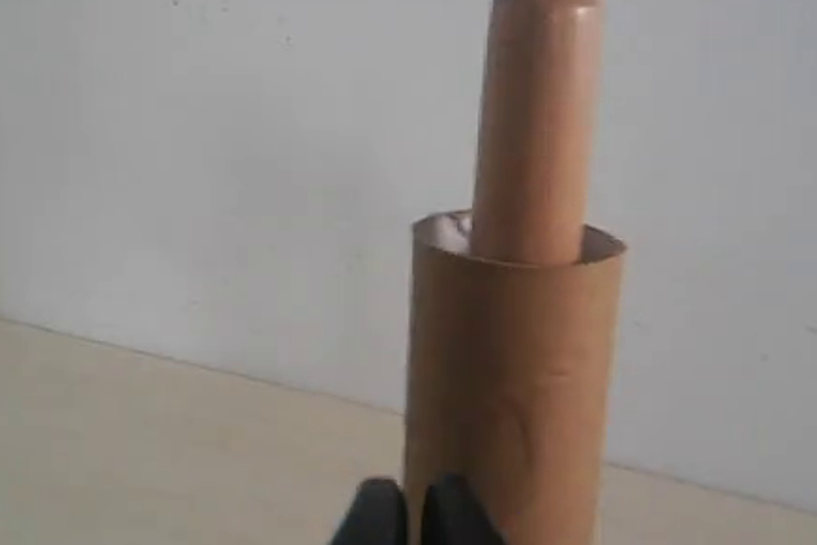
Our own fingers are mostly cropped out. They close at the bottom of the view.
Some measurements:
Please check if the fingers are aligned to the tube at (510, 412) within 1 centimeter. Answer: Nope.
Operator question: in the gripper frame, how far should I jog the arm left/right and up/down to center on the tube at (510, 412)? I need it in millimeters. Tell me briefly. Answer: Move 20 millimeters right and 21 millimeters down.
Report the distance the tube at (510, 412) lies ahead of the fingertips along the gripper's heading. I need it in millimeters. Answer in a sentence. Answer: The fingertips would draw even with the tube at (510, 412) after a forward move of 76 millimeters.
